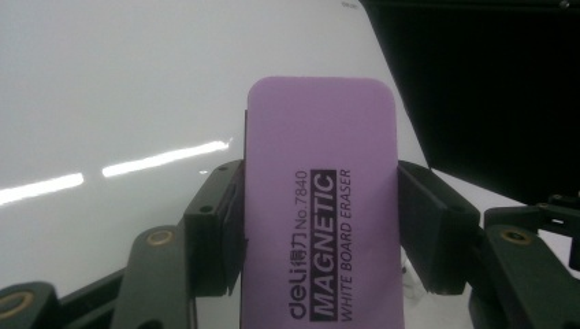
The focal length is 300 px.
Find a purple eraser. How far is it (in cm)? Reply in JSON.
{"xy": [320, 277], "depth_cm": 9.1}
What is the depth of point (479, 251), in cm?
6.8
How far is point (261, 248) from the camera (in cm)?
9.2
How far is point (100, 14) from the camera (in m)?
0.173
